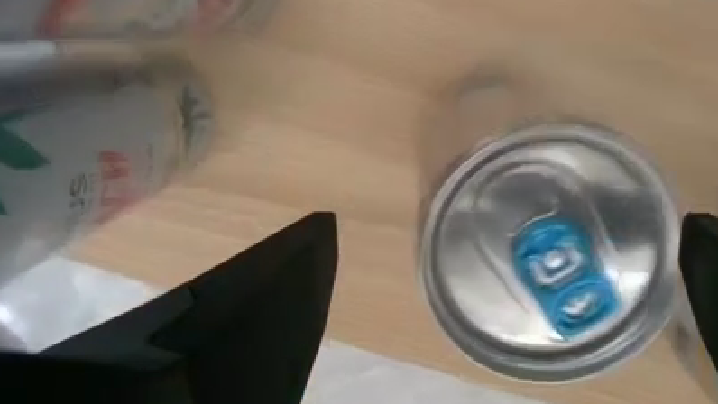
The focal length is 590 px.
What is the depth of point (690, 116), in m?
0.242
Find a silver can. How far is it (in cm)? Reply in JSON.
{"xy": [549, 235], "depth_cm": 10.8}
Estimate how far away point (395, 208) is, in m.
0.245
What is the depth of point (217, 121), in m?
0.236
